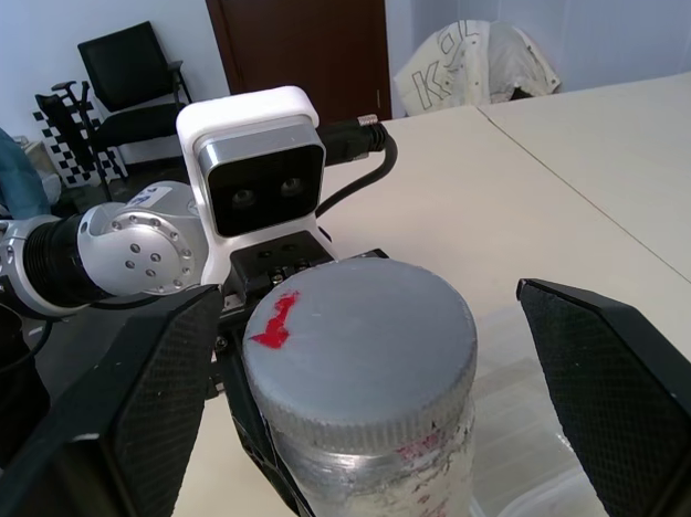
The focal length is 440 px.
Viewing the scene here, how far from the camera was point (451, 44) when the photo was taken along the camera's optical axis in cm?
124.9

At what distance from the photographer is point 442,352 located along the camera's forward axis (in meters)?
0.087

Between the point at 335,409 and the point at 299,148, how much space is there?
0.324ft

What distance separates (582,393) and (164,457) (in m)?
0.072

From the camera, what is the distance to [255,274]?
6.85 inches

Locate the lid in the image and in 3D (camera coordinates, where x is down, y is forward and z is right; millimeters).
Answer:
(364,351), at (19, 88, 4)

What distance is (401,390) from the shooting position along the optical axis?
0.263ft

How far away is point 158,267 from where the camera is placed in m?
0.256

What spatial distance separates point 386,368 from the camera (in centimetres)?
8.4

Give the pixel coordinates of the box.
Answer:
(522,478)

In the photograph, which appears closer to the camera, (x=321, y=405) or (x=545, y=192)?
(x=321, y=405)

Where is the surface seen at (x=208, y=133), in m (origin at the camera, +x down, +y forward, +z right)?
(-0.044, 0.151, -0.048)

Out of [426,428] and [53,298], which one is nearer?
[426,428]

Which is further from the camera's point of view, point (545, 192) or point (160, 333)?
point (545, 192)

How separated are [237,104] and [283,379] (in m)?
0.107

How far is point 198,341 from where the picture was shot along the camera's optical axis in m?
0.083

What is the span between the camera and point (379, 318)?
0.094 metres

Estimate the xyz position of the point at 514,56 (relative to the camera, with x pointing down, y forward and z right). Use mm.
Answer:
(-510, 1096, 427)

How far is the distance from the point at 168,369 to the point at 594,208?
480mm
